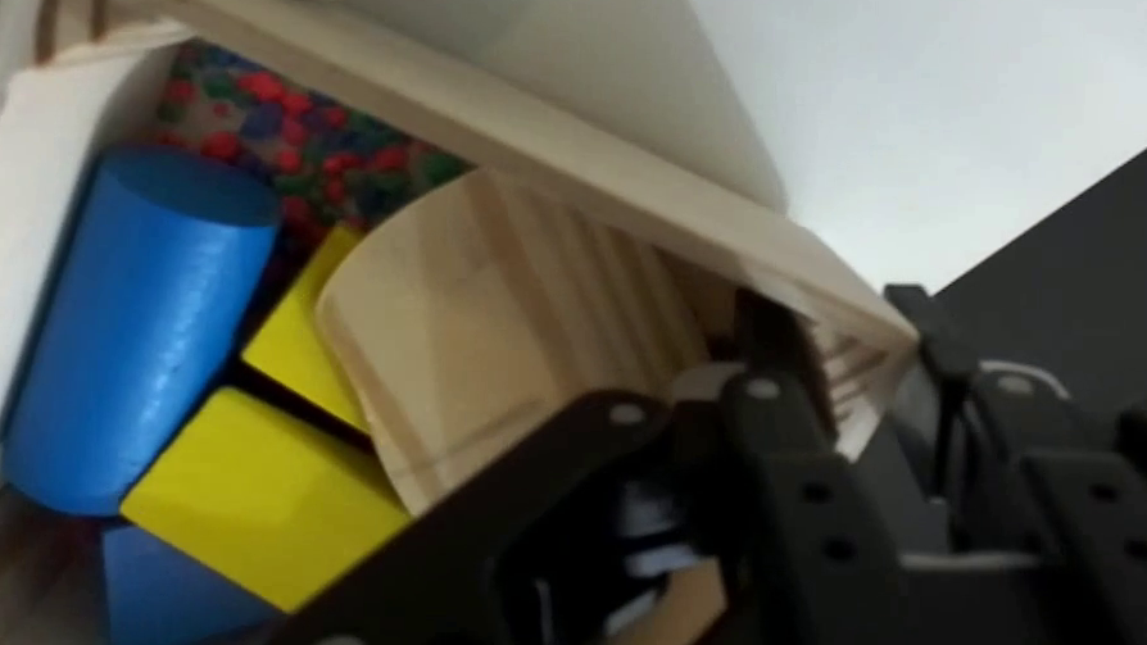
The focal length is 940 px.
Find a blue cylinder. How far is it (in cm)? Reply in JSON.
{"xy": [181, 217], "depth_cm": 16.2}
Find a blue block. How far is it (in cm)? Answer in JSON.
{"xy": [175, 602], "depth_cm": 19.5}
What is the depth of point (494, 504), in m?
0.102
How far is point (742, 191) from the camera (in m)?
0.204
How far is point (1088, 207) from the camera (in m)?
0.221
